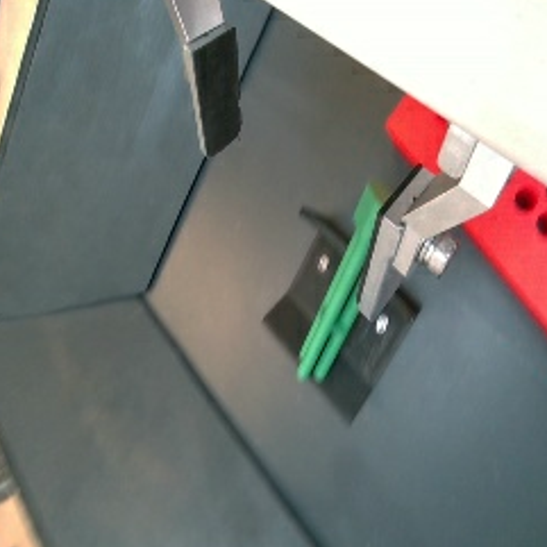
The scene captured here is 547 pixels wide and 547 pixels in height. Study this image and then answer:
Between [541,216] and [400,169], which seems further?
[400,169]

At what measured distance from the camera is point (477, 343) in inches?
12.63

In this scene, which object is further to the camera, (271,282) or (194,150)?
(194,150)

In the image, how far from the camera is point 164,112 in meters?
0.423

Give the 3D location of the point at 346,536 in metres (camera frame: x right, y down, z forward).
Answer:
(0.078, 0.211, 0.375)

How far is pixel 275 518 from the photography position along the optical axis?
0.392 metres

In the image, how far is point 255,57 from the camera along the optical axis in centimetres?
42.4

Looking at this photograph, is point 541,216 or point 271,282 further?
point 271,282

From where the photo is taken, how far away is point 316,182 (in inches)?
15.34

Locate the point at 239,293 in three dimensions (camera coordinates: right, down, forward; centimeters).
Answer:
(-4.2, 1.9, 43.5)

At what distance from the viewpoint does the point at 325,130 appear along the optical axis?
38.5cm

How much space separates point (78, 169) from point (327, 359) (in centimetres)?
34.2

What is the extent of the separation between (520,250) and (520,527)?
0.186 meters

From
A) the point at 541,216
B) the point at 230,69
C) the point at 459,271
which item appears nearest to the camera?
the point at 230,69

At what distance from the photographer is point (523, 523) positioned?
306 millimetres

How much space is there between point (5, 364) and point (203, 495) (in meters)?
0.289

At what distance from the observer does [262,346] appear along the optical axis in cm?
42.0

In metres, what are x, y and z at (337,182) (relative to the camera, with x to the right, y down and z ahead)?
(0.068, -0.073, 0.379)

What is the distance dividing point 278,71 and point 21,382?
1.403 feet

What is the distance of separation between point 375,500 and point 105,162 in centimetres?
42.2

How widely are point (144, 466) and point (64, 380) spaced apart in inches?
5.46

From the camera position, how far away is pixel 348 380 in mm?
357

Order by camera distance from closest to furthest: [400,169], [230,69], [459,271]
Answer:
1. [230,69]
2. [459,271]
3. [400,169]
